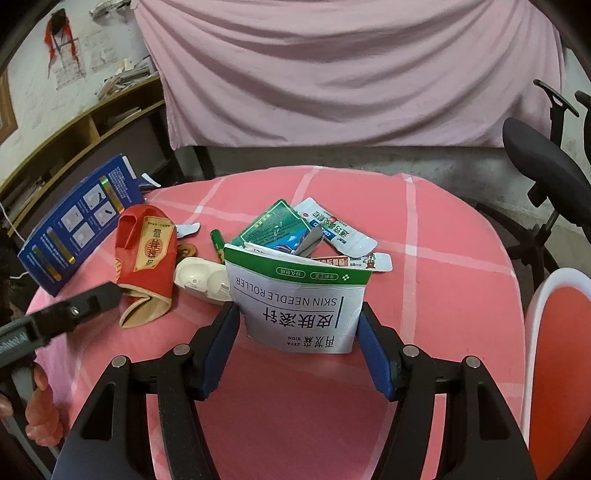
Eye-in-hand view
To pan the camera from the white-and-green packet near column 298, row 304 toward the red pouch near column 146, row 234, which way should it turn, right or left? left
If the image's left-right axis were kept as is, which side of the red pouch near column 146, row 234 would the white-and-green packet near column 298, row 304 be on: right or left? right
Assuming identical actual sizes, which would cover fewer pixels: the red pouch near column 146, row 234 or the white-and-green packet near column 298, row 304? the red pouch
